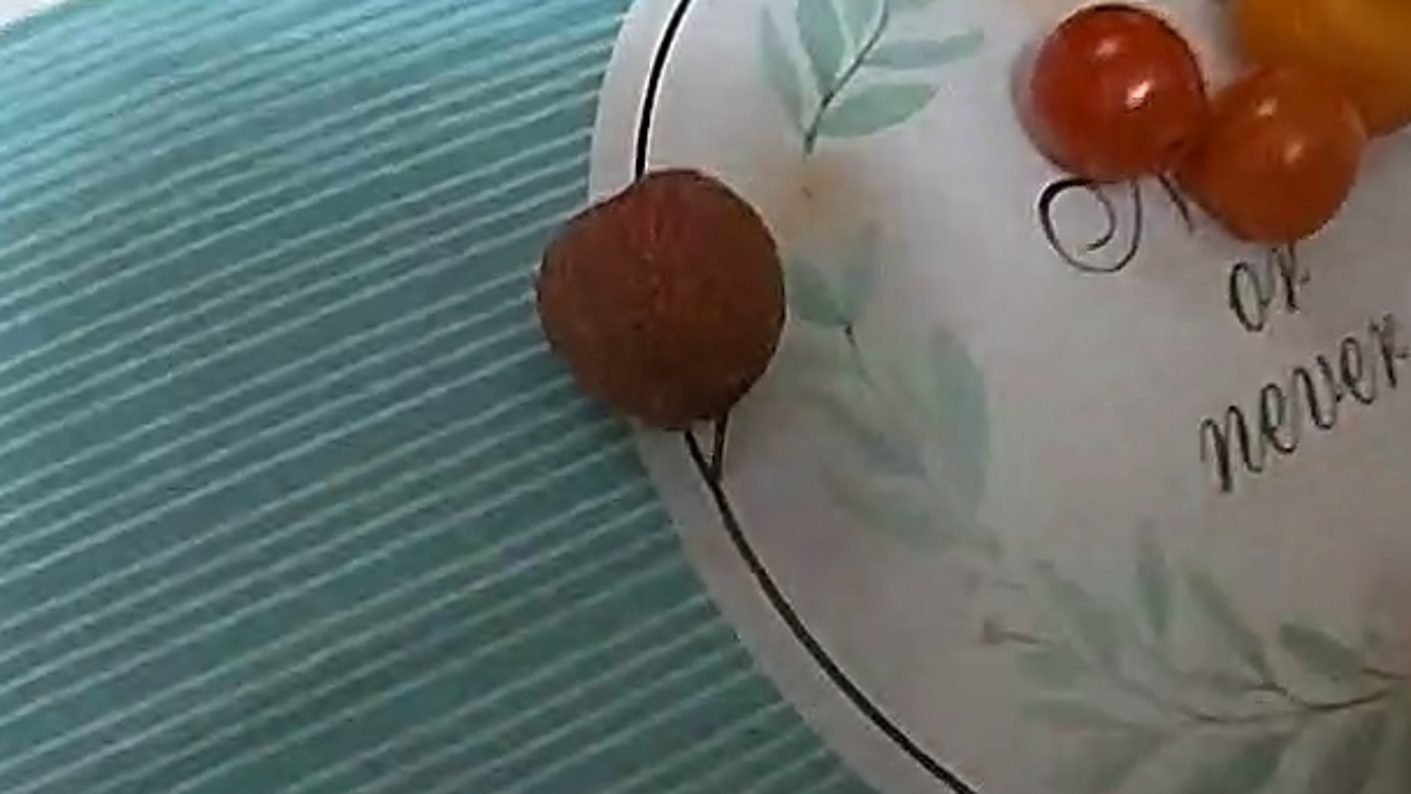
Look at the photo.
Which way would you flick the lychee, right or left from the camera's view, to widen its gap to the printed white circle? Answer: left
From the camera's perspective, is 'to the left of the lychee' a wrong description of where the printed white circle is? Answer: yes
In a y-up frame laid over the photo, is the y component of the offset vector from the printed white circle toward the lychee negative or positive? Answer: positive
